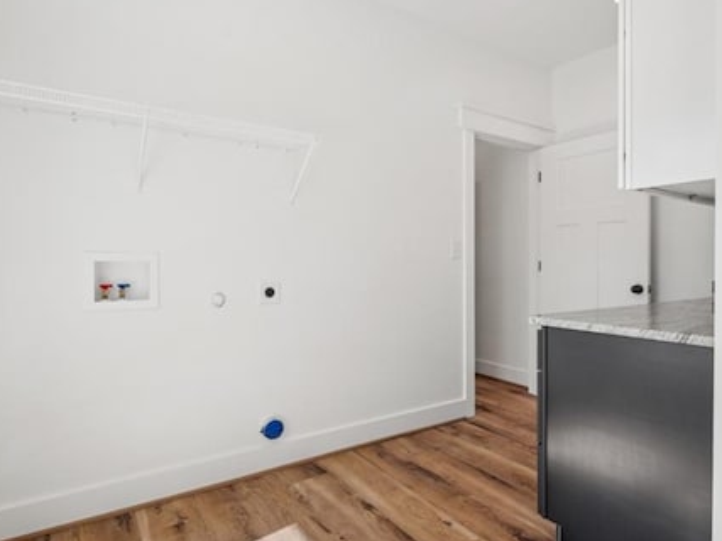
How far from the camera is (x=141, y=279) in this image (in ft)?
6.62

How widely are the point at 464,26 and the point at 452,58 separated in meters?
0.20

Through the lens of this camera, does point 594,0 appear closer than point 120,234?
No

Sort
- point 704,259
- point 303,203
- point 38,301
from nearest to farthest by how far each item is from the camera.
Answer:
point 38,301
point 303,203
point 704,259

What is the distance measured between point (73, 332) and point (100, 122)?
85cm

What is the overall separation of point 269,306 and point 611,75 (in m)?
2.79

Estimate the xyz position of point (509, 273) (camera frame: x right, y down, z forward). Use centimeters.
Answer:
(129, 2, 399)

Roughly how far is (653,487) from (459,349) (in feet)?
5.62

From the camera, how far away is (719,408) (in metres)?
1.05

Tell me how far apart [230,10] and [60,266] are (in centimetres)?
140

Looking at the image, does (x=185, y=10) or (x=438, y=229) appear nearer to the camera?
(x=185, y=10)

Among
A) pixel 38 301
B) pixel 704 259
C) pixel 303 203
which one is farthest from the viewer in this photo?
pixel 704 259

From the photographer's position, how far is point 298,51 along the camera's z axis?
93.9 inches

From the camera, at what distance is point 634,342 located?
4.50 ft

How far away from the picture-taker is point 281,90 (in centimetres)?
233

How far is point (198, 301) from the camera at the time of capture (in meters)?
2.13

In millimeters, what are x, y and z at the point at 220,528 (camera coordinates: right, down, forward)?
(-544, 1001, 1831)

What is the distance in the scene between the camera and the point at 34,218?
1769 mm

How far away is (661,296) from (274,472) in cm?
271

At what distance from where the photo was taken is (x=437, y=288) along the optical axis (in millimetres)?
2931

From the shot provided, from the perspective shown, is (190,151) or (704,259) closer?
(190,151)

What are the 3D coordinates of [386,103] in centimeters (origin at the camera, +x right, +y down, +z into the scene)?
(15, -98, 269)

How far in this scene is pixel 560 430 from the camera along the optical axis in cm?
161
